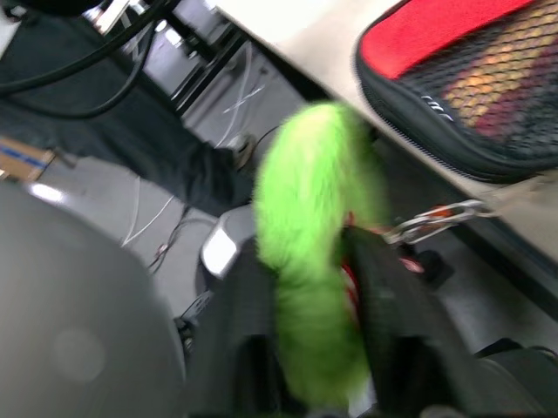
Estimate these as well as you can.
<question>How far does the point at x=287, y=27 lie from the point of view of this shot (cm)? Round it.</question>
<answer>Looks like 24 cm.</answer>
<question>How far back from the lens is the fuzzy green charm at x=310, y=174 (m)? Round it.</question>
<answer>Looks like 0.08 m.</answer>
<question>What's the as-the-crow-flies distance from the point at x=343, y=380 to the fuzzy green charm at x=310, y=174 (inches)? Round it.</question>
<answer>Around 2 in, point to point.</answer>
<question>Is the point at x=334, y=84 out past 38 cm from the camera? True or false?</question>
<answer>False</answer>
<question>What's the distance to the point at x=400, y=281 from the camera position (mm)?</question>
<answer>70 mm.</answer>
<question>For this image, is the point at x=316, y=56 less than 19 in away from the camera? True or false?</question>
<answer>True</answer>
